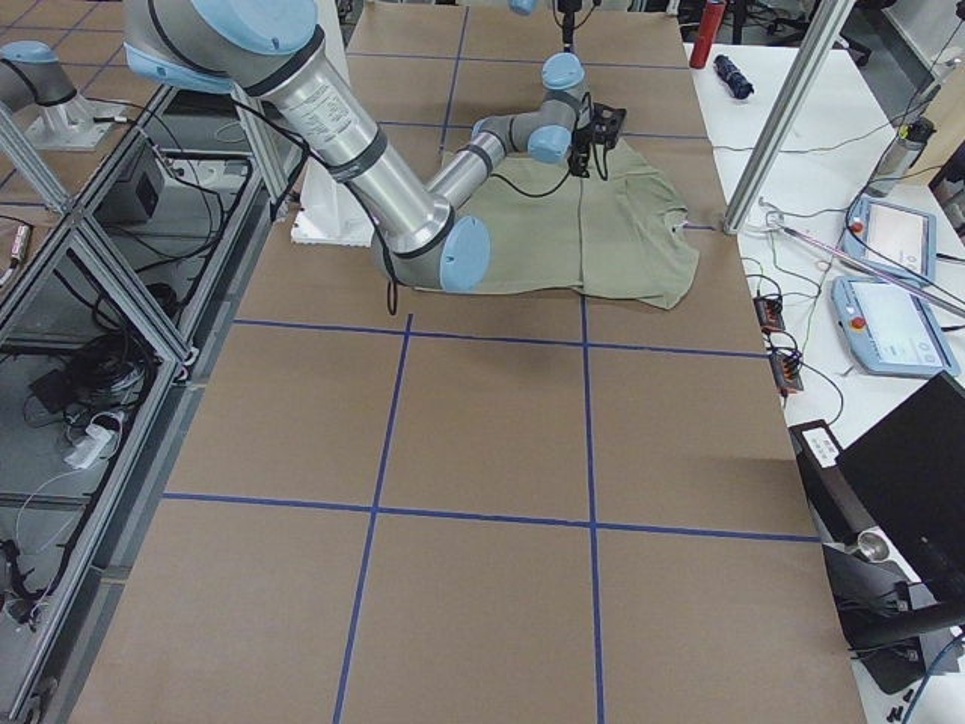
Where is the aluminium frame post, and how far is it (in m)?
(822, 33), 1.027 m
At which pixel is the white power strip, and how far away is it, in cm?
(97, 438), 183.9 cm
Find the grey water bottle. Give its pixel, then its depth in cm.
(911, 139), 155.8 cm
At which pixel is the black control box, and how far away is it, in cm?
(134, 193), 238.9 cm
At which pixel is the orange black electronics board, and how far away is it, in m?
(769, 312), 1.374 m
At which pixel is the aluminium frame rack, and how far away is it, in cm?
(112, 326), 209.7 cm
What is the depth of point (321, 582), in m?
0.949
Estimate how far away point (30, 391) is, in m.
1.995
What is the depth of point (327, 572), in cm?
95.8
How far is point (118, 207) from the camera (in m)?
2.412
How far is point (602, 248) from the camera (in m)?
1.411
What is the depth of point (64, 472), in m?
1.821
